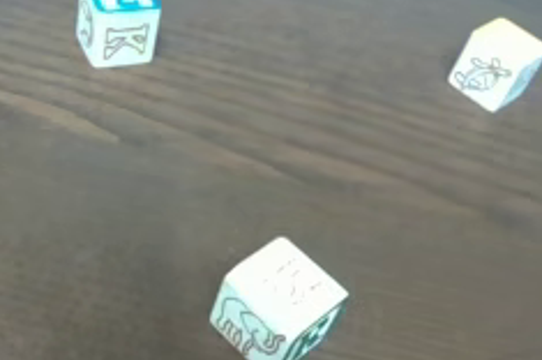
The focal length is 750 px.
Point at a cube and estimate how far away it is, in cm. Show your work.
Pixel: (277, 308)
Opposite edges: (236, 345), (318, 267)
Span in the image = sqrt((318 - 236)^2 + (345 - 267)^2) = 113 px
True span ≈ 3.7 cm
Depth = focal length * true span / span in the image = 750 * 3.7 / 113 = 24.6 cm
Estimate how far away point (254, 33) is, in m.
0.383
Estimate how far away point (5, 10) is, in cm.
36.3
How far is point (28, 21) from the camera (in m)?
0.359
